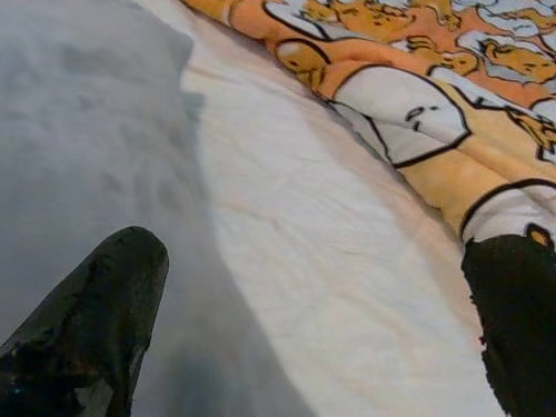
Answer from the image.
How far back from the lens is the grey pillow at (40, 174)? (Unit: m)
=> Around 0.160 meters
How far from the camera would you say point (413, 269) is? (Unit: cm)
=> Around 34.0 centimeters
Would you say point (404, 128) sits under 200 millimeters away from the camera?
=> No
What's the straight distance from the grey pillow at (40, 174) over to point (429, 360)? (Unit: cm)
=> Around 24.8 centimeters
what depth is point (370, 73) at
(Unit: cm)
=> Around 44.9 centimeters
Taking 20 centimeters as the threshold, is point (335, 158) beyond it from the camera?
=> Yes
